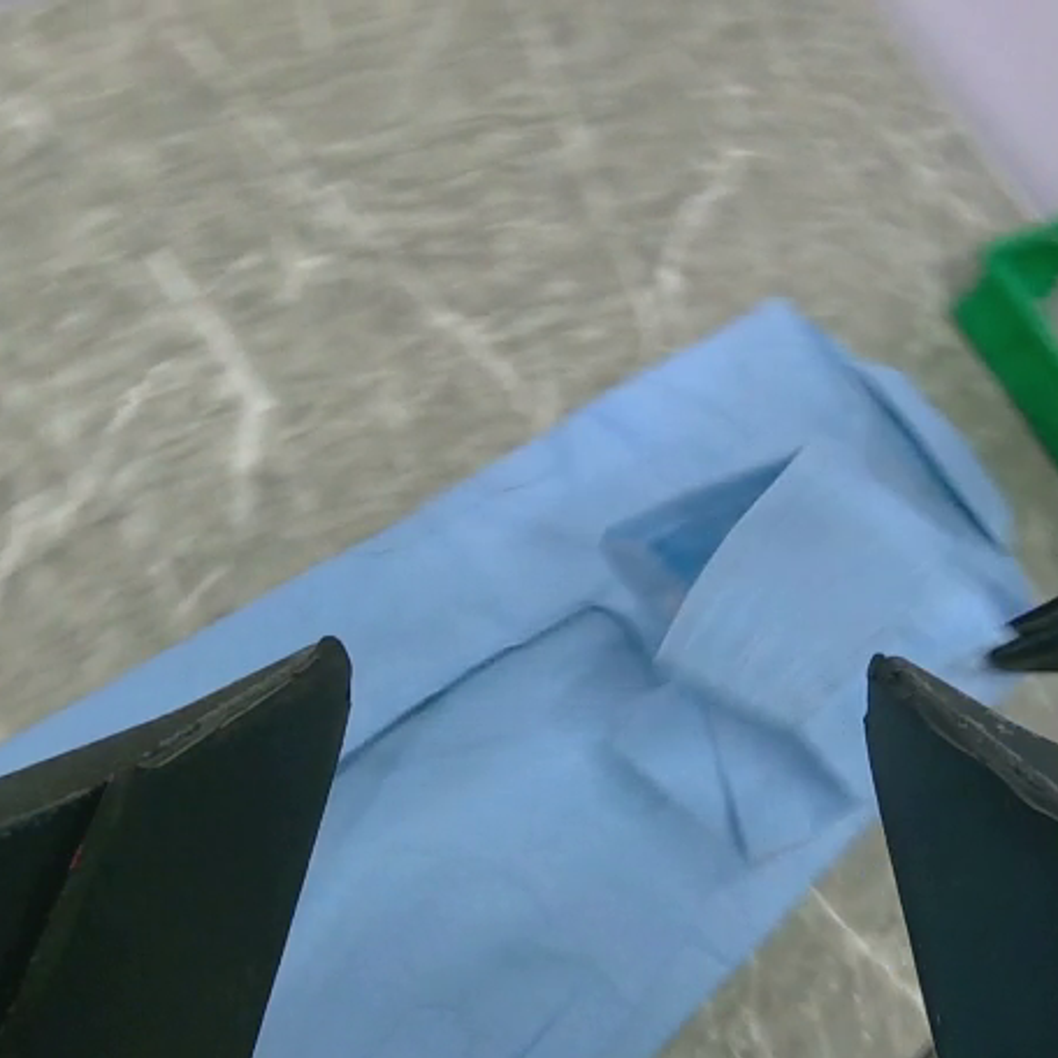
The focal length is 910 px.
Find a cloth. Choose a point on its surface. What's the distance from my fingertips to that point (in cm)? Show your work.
Where the fingertips would meet: pixel (603, 670), depth ≈ 14.9 cm
Cloth: pixel (604, 771), depth ≈ 43.3 cm
Ahead = object depth - fingertip depth = 43.3 - 14.9 = 28.4 cm
Right of the fingertips ≈ -1.1 cm
Down from the fingertips ≈ 8.2 cm
Distance = sqrt(ahead^2 + right^2 + down^2) = sqrt(28.4^2 + (-1.1)^2 + 8.2^2) = 29.6 cm
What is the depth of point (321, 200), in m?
0.499
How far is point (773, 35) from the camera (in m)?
0.718
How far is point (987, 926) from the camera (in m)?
0.098
